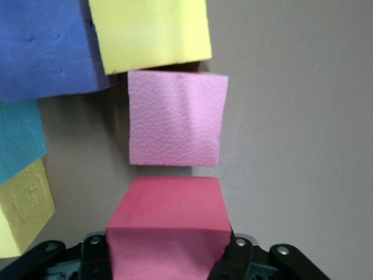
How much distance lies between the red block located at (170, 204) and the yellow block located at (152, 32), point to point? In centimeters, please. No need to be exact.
10 centimeters
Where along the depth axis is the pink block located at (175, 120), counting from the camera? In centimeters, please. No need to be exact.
14 centimeters
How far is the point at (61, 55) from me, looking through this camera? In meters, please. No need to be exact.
0.13 meters
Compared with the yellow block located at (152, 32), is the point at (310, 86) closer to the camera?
No
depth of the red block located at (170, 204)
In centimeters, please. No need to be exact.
13 centimeters
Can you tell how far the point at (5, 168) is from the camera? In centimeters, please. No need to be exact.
15 centimeters
